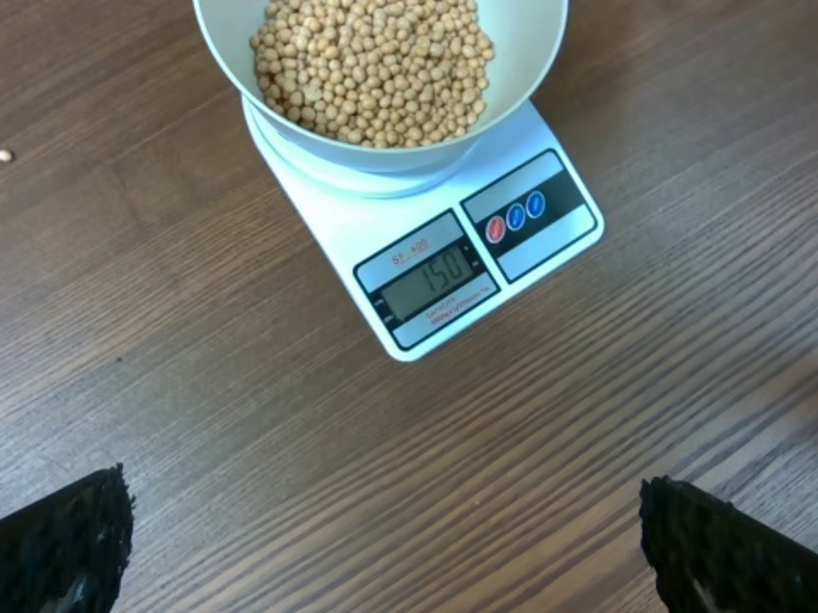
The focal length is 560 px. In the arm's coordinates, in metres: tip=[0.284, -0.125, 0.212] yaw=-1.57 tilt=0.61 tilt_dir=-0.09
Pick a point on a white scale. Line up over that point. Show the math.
White scale: at (442, 239)
Going straight down, the gripper lands at: (372, 425)
Gap right in the image: about 0.037 m
Gap up in the image: about 0.105 m
Image right, in the arm's axes = (cos(yaw), sin(yaw)) = (cos(-1.57), sin(-1.57)) = (0.001, -1.000)
Image up, in the arm's axes = (-sin(yaw), cos(yaw)) = (1.000, 0.001)
Move = gap right * image right + gap up * image up = 0.037 * (0.001, -1.000) + 0.105 * (1.000, 0.001) = (0.105, -0.037) m
Target = tip + move = (0.284, -0.125) + (0.105, -0.037) = (0.389, -0.162) m
Length of the move = sqrt(0.105^2 + (-0.037)^2) = 0.111 m
Lined up before moving (within 0.02 m)? 0.111 >= 0.02, so no
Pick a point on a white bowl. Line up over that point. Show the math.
White bowl: at (522, 24)
Going straight down, the gripper lands at: (372, 425)
Gap right in the image: about 0.071 m
Gap up in the image: about 0.203 m
Image right, in the arm's axes = (cos(yaw), sin(yaw)) = (cos(-1.57), sin(-1.57)) = (0.001, -1.000)
Image up, in the arm's axes = (-sin(yaw), cos(yaw)) = (1.000, 0.001)
Move = gap right * image right + gap up * image up = 0.071 * (0.001, -1.000) + 0.203 * (1.000, 0.001) = (0.203, -0.071) m
Target = tip + move = (0.284, -0.125) + (0.203, -0.071) = (0.487, -0.196) m
Length of the move = sqrt(0.203^2 + (-0.071)^2) = 0.215 m
Lined up before moving (within 0.02 m)? 0.215 >= 0.02, so no
